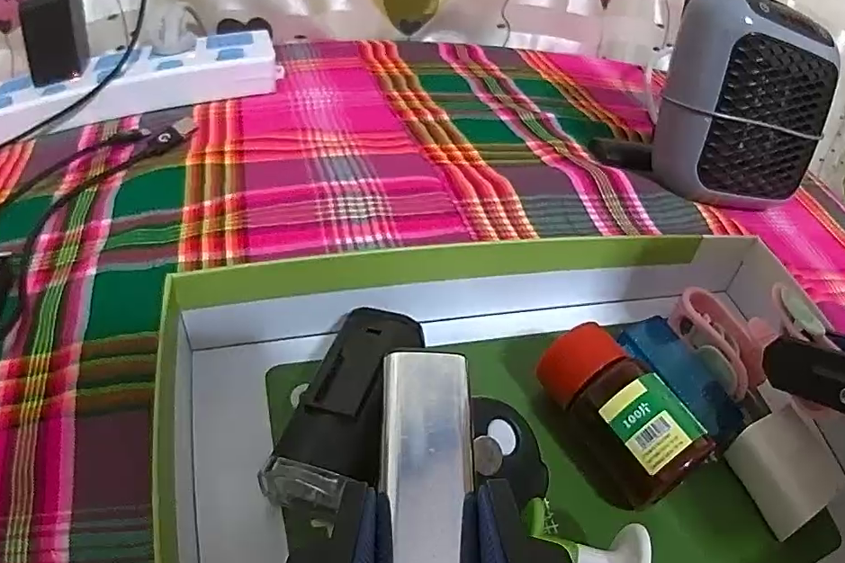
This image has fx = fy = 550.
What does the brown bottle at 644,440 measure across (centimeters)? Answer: 3.1 cm
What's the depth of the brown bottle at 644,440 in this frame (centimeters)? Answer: 14.2 cm
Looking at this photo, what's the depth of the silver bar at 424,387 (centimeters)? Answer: 13.7 cm
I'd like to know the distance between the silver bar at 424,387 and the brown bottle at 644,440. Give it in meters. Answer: 0.063 m
